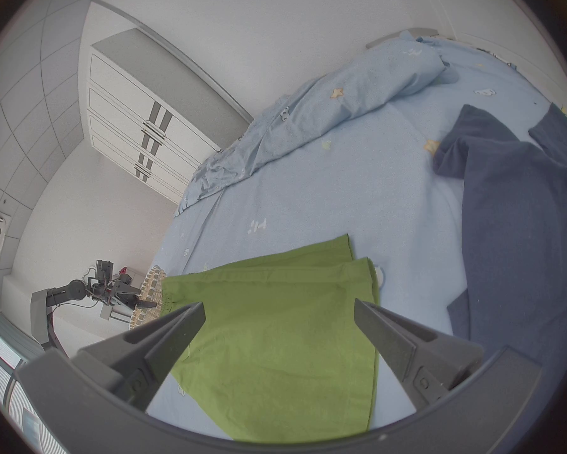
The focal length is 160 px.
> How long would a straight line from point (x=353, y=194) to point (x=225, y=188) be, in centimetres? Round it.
approx. 53 centimeters
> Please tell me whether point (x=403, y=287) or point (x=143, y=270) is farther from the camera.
point (x=143, y=270)
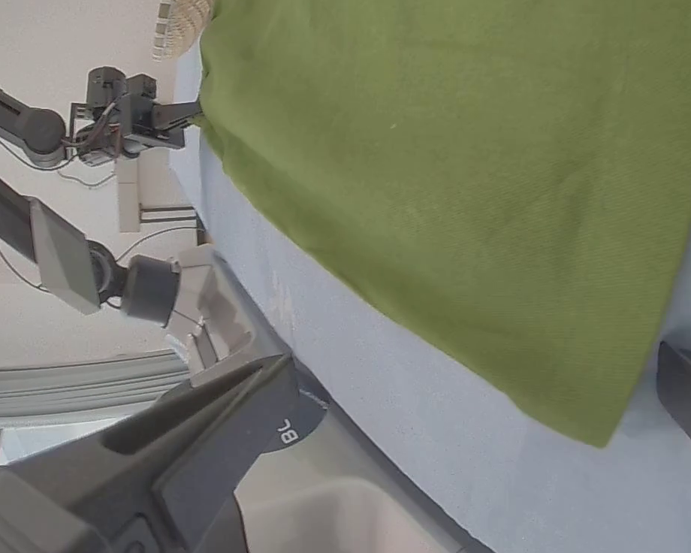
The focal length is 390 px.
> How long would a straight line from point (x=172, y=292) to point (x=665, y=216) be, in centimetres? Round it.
approx. 53 centimeters
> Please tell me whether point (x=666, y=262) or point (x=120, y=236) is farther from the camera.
point (x=120, y=236)
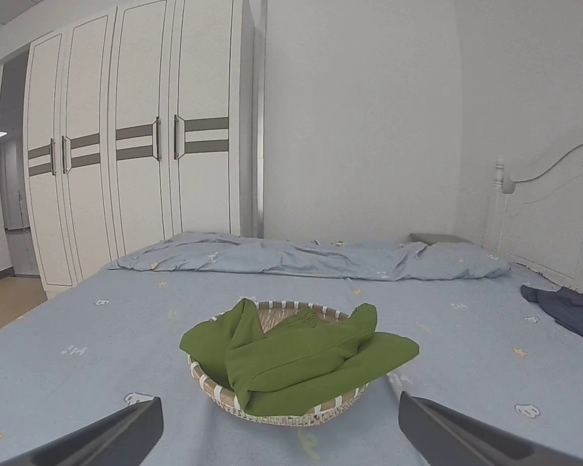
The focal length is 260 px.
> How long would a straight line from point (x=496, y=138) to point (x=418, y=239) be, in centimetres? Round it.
approx. 87 centimeters
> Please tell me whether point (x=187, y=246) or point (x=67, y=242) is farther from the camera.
point (x=67, y=242)
